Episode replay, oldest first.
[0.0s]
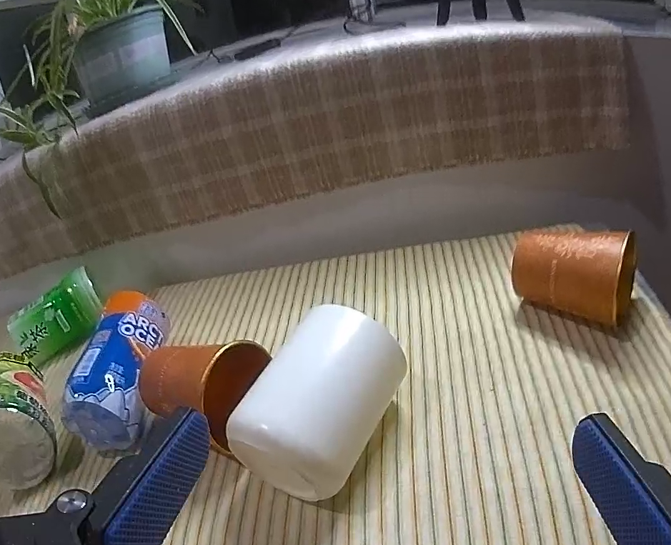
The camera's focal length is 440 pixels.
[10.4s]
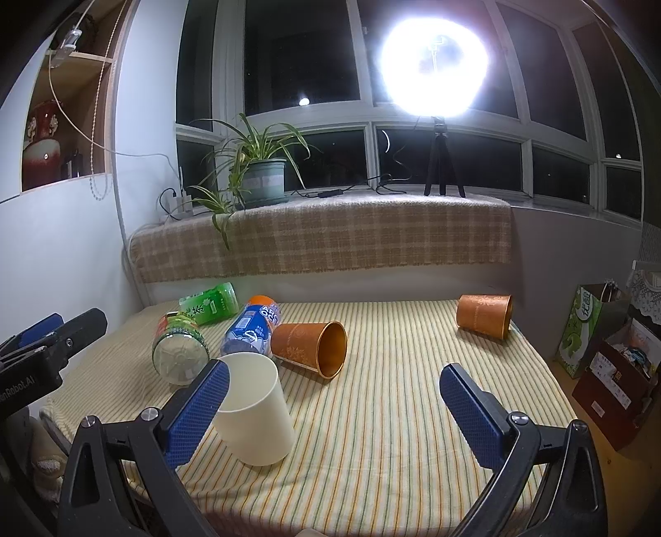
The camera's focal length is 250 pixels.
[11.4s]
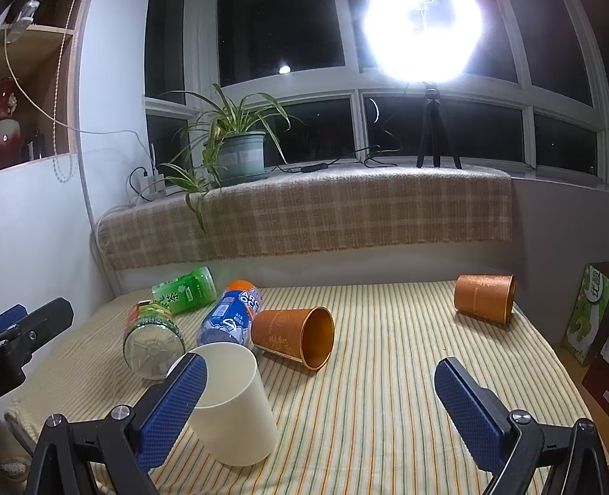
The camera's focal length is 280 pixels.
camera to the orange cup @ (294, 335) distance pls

282 millimeters.

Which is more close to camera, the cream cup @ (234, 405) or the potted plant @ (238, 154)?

The cream cup.

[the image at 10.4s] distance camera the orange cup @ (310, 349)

291 millimeters.

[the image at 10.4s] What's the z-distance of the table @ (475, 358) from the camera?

313 millimeters.

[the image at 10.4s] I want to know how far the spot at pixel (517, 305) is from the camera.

507 millimeters.

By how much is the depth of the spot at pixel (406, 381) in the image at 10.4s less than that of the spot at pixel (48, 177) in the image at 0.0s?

123 millimeters.

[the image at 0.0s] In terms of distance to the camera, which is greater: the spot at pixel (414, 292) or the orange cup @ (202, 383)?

The spot at pixel (414, 292).

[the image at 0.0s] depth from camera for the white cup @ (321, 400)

215 millimeters.

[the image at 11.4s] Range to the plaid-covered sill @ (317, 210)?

483 millimeters.

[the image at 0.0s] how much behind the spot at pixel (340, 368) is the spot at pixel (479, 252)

168 millimeters.

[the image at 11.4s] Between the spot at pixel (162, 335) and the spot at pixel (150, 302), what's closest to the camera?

The spot at pixel (162, 335).

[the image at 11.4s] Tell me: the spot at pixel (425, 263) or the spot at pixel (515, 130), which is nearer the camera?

The spot at pixel (425, 263).

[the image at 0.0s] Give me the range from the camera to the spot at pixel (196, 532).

228 millimeters.

